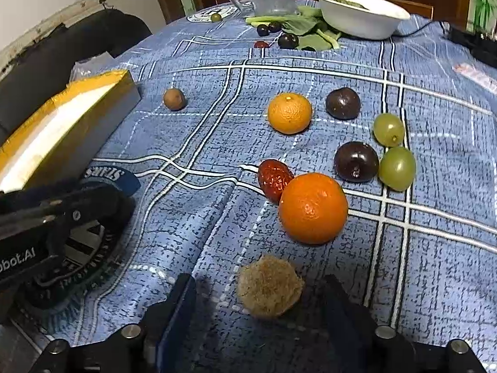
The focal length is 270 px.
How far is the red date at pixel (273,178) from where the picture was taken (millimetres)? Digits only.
151
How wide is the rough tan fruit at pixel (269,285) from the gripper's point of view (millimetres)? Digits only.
29
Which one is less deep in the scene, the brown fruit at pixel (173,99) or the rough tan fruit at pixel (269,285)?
rough tan fruit
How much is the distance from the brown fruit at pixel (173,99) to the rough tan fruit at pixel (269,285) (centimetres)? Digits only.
20.5
